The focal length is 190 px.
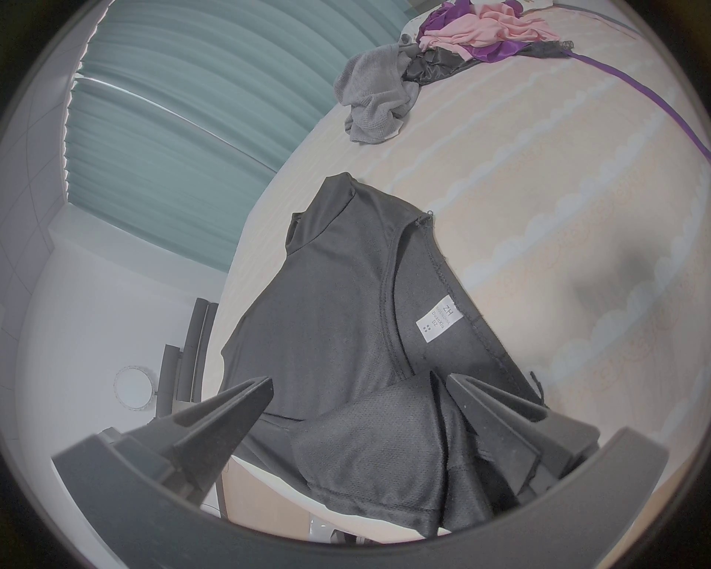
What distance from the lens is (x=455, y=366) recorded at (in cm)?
10.5

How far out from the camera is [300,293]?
263 mm

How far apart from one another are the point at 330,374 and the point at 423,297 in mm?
115

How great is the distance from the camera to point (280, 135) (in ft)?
3.86

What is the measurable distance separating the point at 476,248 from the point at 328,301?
15.5 cm

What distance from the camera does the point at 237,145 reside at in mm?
1170

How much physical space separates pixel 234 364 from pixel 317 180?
47.0cm

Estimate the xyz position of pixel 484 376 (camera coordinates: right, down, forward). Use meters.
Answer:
(0.075, 0.053, 0.091)

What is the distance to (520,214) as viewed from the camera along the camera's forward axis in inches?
4.11

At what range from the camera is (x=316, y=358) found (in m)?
0.20

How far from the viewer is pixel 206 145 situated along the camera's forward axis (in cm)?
109.5

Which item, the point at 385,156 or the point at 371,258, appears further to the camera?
the point at 385,156

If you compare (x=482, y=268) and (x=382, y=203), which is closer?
(x=482, y=268)

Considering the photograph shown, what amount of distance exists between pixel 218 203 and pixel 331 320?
2.10 meters

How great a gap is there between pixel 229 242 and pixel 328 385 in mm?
2442

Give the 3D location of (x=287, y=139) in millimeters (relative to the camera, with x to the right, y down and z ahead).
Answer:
(-518, -1114, 1210)

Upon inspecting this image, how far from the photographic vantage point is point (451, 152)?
0.17m

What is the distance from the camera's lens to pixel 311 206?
30.4cm

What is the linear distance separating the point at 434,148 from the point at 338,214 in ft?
0.49

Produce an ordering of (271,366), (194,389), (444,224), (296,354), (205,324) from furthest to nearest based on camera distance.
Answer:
1. (205,324)
2. (194,389)
3. (271,366)
4. (296,354)
5. (444,224)

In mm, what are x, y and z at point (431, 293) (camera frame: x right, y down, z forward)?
(56, 7, 134)

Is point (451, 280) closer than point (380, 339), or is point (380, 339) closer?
point (451, 280)

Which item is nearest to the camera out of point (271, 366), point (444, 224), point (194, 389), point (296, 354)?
point (444, 224)
